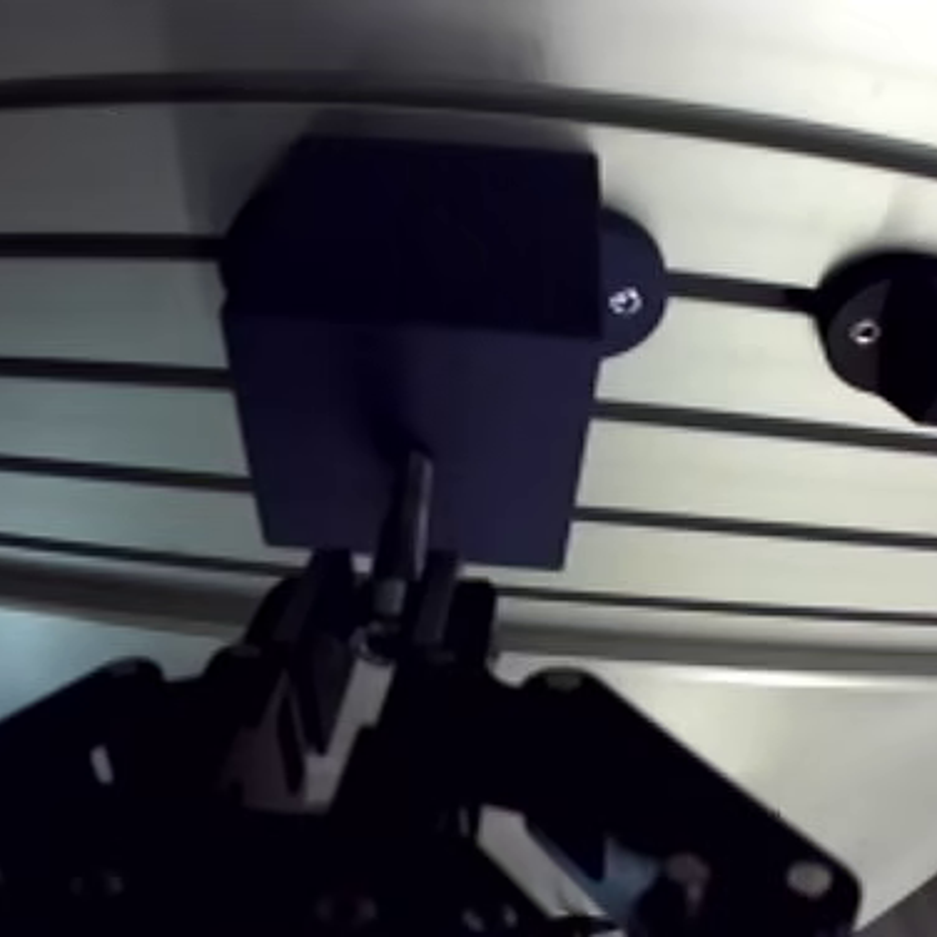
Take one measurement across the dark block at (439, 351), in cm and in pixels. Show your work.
Real size ≈ 7.4 cm
Opposite edges: (227, 337), (597, 362)
Apparent size = √((597 - 227)² + (362 - 337)²) = 371 px
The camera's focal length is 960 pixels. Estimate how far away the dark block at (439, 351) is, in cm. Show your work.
Distance = focal length · real size / apparent size = 960 · 7.4 / 371 = 19.1 cm
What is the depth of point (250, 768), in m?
0.12
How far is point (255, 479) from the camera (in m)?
0.21
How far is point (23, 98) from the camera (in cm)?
20.9
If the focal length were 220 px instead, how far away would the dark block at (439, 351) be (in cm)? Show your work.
Distance = focal length · real size / apparent size = 220 · 7.4 / 371 = 4.4 cm
